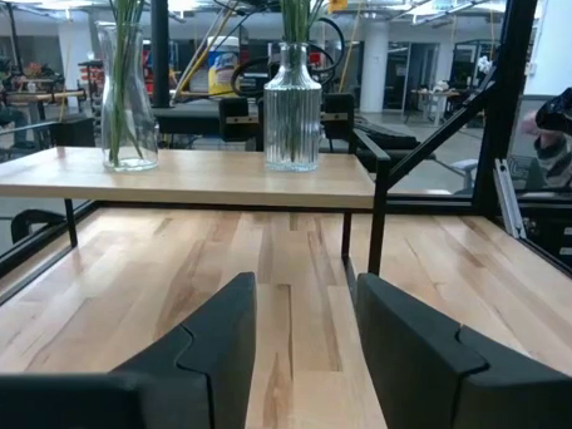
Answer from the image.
depth of the spot at pixel (516, 44) relative to the spot at pixel (491, 358), how much more
I need it in metres.
Estimated 0.613 m.

Camera distance of the spot at pixel (315, 301)? I need it in metres.
I'd say 0.392 m.

Report the depth value at the spot at pixel (407, 306). I need it in metres.
The depth is 0.084 m.

